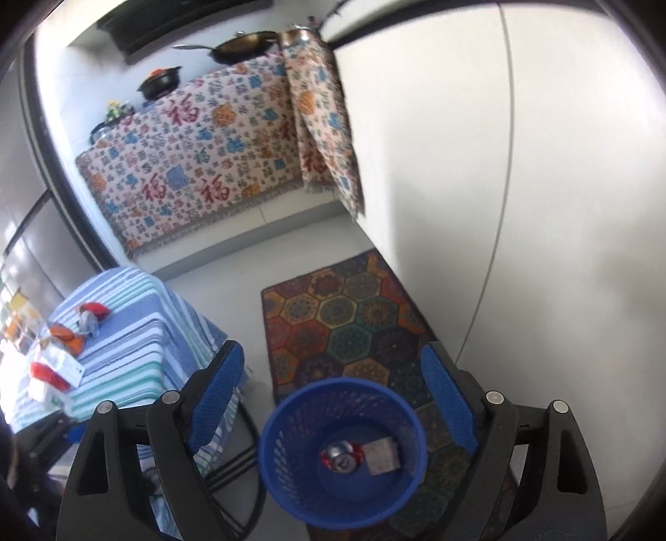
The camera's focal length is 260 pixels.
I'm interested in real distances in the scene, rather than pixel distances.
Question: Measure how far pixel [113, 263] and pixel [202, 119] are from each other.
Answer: About 74.9 centimetres apart.

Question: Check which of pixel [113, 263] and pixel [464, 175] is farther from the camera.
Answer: Pixel [113, 263] is deeper.

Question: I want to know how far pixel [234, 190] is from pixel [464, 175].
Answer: Best guess: 88.1 centimetres.

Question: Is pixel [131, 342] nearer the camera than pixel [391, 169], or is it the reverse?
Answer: It looks like pixel [131, 342] is nearer.

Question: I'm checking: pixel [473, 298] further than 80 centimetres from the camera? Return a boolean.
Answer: False

